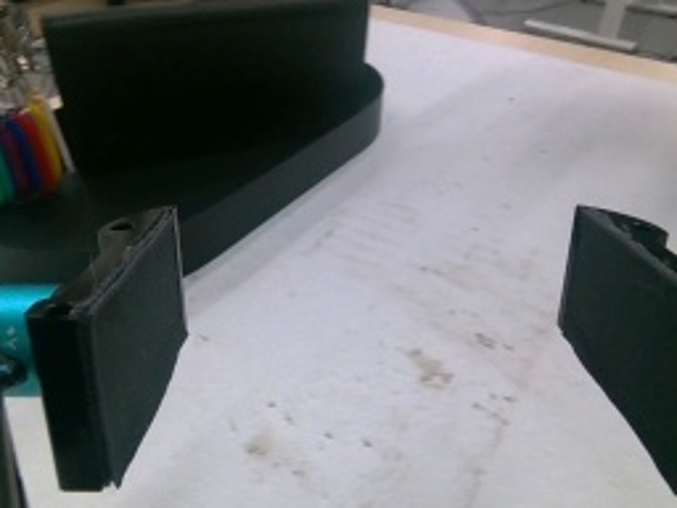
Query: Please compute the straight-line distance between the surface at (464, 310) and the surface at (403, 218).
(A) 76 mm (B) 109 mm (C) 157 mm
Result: A
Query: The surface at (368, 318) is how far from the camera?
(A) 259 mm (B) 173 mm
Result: A
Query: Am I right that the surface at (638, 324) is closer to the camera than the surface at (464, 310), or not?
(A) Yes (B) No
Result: A
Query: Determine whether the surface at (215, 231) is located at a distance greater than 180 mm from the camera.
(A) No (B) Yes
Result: B
